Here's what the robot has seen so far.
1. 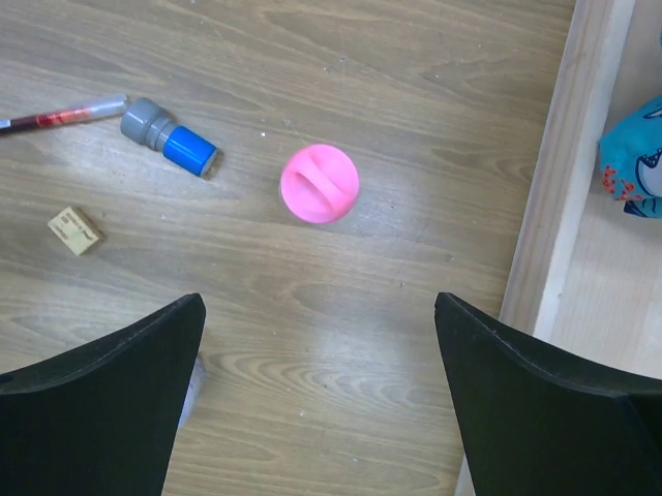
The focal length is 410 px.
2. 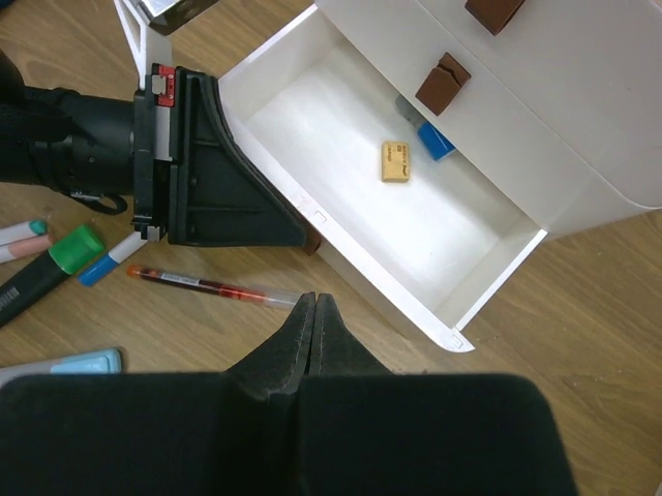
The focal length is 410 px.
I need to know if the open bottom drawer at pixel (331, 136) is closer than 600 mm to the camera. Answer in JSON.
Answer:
{"result": true}
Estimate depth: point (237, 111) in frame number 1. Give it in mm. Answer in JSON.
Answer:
{"result_mm": 323}
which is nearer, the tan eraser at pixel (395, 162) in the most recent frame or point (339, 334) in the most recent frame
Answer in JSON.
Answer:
{"result": "point (339, 334) in the most recent frame"}
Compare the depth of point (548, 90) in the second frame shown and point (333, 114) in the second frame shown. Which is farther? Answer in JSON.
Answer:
{"result": "point (333, 114) in the second frame shown"}
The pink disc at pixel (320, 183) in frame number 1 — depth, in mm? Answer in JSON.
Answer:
{"result_mm": 201}
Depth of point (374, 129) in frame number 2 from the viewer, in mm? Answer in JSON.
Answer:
{"result_mm": 360}
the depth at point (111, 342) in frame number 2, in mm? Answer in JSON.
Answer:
{"result_mm": 321}
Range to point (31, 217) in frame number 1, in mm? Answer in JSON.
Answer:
{"result_mm": 313}
